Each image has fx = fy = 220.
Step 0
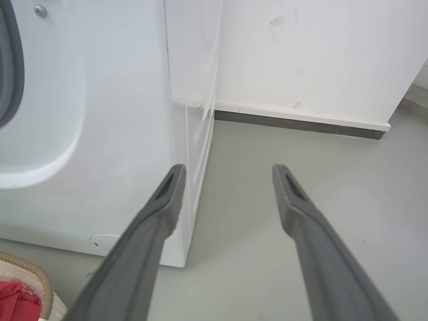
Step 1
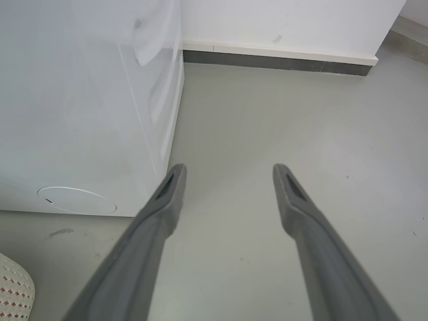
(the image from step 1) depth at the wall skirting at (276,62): 0.779 metres
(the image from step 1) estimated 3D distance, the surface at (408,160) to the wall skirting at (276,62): 0.516 metres
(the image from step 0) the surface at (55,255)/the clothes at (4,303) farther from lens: the surface at (55,255)
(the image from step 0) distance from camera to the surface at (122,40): 0.159 metres
